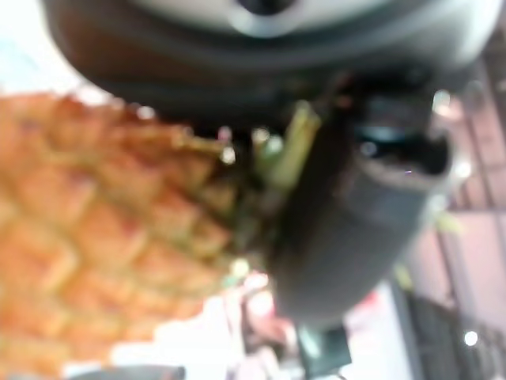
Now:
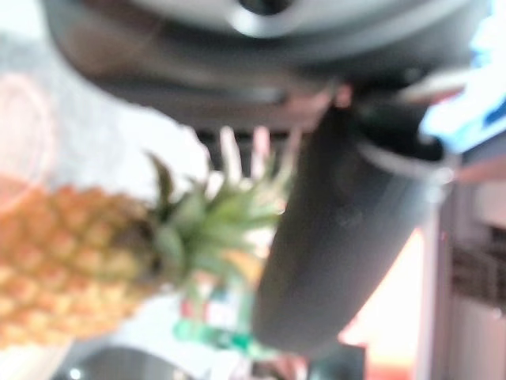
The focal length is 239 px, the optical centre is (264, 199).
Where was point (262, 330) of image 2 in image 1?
moved
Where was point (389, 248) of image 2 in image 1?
on the gripper
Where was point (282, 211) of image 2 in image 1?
moved
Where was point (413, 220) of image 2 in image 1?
on the gripper
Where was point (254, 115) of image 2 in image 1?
moved
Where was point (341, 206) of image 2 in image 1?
on the gripper
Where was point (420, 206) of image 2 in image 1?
on the gripper
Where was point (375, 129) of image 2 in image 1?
on the gripper
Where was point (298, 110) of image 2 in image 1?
moved
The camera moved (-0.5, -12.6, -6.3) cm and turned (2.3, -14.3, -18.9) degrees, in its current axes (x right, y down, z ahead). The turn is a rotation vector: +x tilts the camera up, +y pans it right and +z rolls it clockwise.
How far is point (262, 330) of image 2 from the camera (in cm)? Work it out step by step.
Match in image 1: it moved, so can't triangulate
Depth ≈ 10.5 cm
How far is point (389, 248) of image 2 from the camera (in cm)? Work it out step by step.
Match in image 1: it moves with the camera, so can't triangulate
Depth ≈ 7.0 cm
